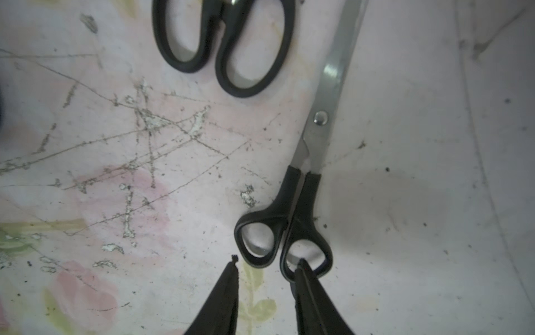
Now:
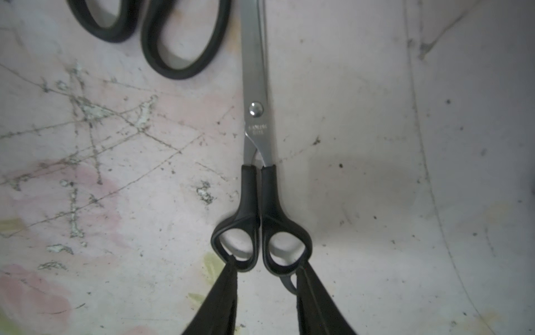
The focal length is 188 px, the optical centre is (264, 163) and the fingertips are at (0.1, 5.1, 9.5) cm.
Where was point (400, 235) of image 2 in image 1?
[451, 245]
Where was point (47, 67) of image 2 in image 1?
[119, 84]
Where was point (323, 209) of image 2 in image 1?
[367, 214]
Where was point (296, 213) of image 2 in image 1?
[335, 218]
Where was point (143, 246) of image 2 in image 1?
[187, 248]
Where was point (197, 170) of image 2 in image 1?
[243, 174]
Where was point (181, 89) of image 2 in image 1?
[232, 99]
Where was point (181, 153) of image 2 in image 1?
[228, 158]
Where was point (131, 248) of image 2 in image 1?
[176, 250]
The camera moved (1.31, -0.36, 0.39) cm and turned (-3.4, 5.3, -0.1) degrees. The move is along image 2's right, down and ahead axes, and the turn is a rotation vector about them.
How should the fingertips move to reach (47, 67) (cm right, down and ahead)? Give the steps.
Match in image 1: (119, 84)
Lens distortion: small
With the camera's turn undone = (119, 84) rotated by (3.4, -5.3, 0.1) degrees = (84, 63)
Parallax in x = 84 - 47 = 37 px
Pixels from centre = 84 - 264 = -180 px
Depth = (focal length * move right - pixels from centre * move ahead) / parallax = (188 * 1.31 - (-180) * 0.39) / 37 = (246.28 - (-70.2)) / 37 = 316.48 / 37 = 8.6 cm
Right of the camera ~ -10.1 cm
Down from the camera ~ -4.1 cm
From the fingertips = (right, down, depth) - fingertips = (-10.1, -4.1, 8.6) - (0.1, 5.1, 9.5) = (-10.2, -9.2, -0.9) cm
If I closed now, would that point be between the fingertips? no
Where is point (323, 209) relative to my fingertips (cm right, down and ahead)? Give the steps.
Match in image 1: (367, 214)
Lens distortion: small
With the camera's turn undone = (367, 214) rotated by (3.4, -5.3, 0.1) degrees = (344, 200)
Parallax in x = 344 - 323 = 21 px
Pixels from centre = 344 - 264 = 80 px
Depth = (focal length * move right - pixels from centre * move ahead) / parallax = (188 * 1.31 - 80 * 0.39) / 21 = (246.28 - 31.2) / 21 = 215.08 / 21 = 10.2 cm
Right of the camera ~ 3.2 cm
Down from the camera ~ 2.3 cm
From the fingertips = (right, down, depth) - fingertips = (3.2, 2.3, 10.2) - (0.1, 5.1, 9.5) = (3.1, -2.8, 0.7) cm
If I closed now, would that point be between the fingertips? no
